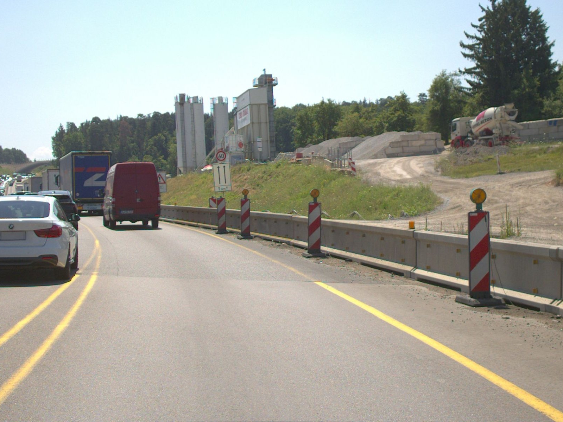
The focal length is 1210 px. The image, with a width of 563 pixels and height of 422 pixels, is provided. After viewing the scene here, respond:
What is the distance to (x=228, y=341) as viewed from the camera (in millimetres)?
12342

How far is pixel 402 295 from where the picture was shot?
1727 cm

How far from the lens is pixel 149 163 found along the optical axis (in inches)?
1859

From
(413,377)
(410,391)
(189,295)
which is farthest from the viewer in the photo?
(189,295)

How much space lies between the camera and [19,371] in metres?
10.3

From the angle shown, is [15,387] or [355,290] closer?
[15,387]

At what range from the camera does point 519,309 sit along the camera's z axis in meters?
15.0

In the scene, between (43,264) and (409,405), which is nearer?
(409,405)

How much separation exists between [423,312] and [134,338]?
3995mm

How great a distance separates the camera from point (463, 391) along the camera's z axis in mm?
9064

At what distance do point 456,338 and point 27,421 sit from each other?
5.55 meters

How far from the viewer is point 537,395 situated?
8981 mm

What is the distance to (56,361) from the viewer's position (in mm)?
10950

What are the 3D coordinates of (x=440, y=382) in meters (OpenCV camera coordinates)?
(1.26, 1.36, 9.64)

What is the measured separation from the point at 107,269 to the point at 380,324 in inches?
444

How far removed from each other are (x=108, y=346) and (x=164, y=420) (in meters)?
3.95

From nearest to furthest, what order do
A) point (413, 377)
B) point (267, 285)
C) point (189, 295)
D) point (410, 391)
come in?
point (410, 391)
point (413, 377)
point (189, 295)
point (267, 285)

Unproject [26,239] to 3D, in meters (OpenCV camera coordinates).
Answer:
(-4.16, 0.46, 19.59)

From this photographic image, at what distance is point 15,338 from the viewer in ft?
42.0

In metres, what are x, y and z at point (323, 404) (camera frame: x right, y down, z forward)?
(0.30, 1.38, 8.68)

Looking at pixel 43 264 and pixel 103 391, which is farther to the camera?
pixel 43 264

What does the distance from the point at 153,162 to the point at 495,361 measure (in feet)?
122

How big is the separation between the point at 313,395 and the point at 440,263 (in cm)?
1039
